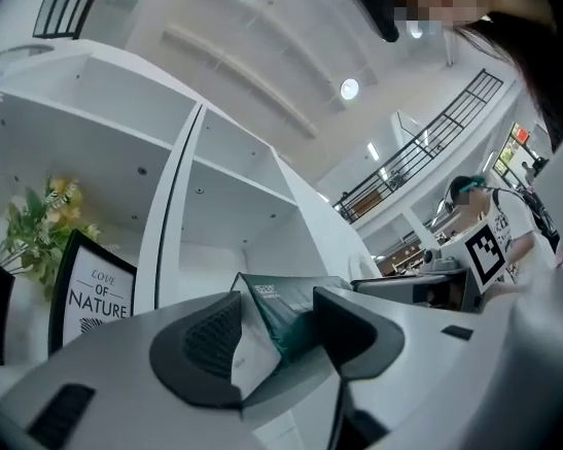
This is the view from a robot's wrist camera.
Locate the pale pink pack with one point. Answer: I can't spot any pale pink pack.
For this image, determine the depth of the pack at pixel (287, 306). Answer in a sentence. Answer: I'd say 0.09 m.
